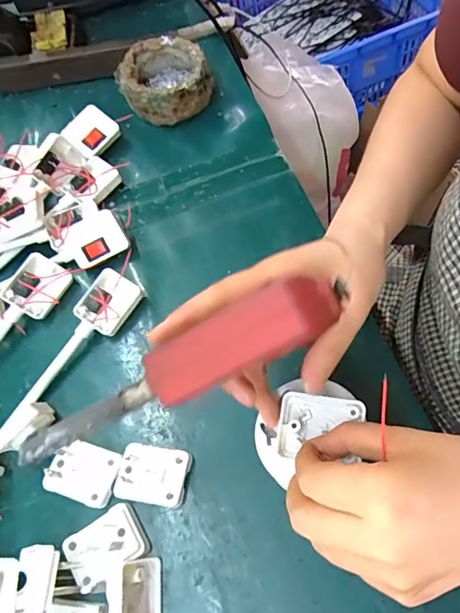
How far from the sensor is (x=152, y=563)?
30.0cm

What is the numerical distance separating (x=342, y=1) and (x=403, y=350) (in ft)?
3.57

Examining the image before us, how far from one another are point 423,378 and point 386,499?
0.23 meters

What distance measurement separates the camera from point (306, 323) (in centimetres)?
18.4

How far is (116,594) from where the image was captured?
28.0 centimetres

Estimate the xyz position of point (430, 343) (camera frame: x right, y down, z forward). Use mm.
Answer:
(178, 33, 373)

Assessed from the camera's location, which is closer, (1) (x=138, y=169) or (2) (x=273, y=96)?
(1) (x=138, y=169)

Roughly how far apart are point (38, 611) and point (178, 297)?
234mm

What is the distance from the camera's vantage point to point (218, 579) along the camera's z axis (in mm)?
294

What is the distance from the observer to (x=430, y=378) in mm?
369

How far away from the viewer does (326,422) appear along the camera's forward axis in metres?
0.26

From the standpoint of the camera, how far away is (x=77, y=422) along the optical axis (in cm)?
22.9

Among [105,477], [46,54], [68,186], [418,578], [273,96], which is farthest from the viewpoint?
[273,96]

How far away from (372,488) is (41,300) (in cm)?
31.4

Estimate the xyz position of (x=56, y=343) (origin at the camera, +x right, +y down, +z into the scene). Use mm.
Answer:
(-140, 32, 397)

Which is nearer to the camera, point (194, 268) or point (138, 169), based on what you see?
point (194, 268)

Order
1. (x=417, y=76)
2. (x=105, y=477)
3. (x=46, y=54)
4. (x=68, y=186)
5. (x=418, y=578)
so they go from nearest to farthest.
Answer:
(x=418, y=578) → (x=105, y=477) → (x=417, y=76) → (x=68, y=186) → (x=46, y=54)

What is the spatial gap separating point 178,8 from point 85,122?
0.730 ft

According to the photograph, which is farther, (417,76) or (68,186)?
(68,186)

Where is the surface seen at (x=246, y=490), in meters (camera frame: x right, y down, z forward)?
(0.014, 0.133, 0.321)

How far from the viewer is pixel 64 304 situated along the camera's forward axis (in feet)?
1.35

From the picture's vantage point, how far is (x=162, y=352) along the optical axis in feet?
0.67

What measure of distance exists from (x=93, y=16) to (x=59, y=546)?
1.842ft
